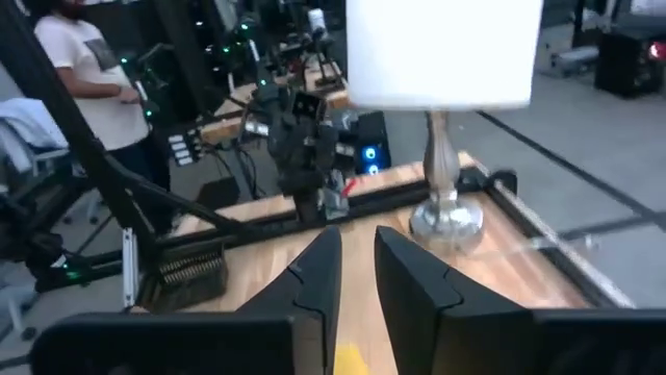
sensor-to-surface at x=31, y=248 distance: 703 mm.
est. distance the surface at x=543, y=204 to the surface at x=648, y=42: 1829 mm.
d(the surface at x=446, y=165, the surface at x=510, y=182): 229 mm.
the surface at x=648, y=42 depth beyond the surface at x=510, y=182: 1889 mm.
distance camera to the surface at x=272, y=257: 673 mm.
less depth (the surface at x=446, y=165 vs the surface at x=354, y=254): The surface at x=446, y=165.
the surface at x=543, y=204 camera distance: 1912 mm.
